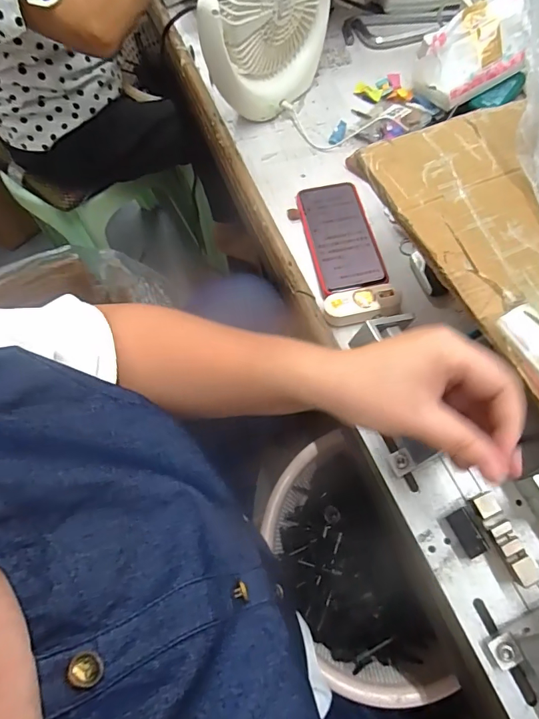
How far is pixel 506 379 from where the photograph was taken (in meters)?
0.23

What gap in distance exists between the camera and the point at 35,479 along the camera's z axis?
0.23 m

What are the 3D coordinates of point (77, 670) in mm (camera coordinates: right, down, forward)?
(-78, 132, 201)

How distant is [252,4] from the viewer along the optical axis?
0.48 metres

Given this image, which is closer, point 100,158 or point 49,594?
point 49,594

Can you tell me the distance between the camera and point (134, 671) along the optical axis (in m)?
0.21

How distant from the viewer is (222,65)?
0.54m

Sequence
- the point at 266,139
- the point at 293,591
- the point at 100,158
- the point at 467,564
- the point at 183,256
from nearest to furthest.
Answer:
the point at 467,564
the point at 293,591
the point at 266,139
the point at 100,158
the point at 183,256

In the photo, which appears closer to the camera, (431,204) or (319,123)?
(431,204)

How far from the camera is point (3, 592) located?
208mm

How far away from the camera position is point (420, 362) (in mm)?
243

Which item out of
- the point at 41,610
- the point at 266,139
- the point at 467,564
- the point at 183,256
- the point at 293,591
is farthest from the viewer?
the point at 183,256

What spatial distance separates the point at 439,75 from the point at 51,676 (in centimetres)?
69.0

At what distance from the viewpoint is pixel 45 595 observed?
21.1cm

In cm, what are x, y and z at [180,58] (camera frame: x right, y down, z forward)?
(-12.7, -46.2, 67.3)

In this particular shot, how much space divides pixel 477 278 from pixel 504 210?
0.08 meters

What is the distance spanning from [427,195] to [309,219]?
0.19 meters

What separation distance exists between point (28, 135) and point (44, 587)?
860 mm

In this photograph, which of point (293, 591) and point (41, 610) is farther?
point (293, 591)

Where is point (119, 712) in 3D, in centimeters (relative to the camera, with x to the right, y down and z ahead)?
(-5.9, 14.6, 19.4)

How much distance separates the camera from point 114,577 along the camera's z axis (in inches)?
9.14

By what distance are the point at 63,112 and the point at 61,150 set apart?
70 millimetres

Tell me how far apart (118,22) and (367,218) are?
437mm
